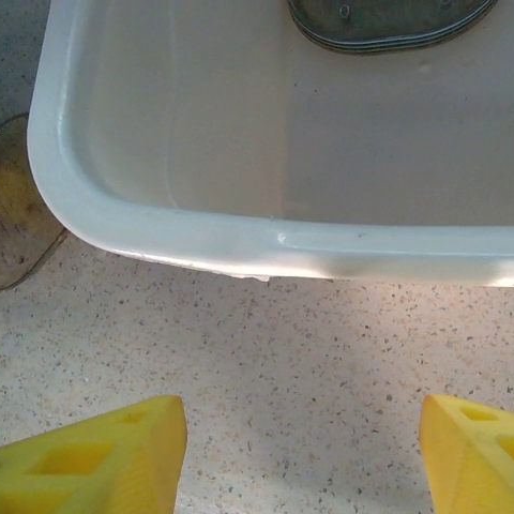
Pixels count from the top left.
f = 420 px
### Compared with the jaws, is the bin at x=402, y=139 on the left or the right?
The bin at x=402, y=139? right.

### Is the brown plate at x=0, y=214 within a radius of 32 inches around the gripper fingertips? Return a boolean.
True

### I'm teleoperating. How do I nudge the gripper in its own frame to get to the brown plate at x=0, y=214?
You'd move 10.2 inches to the left, 2.0 inches down and 10.7 inches forward.

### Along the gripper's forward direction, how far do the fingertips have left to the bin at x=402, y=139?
Approx. 8.5 inches.

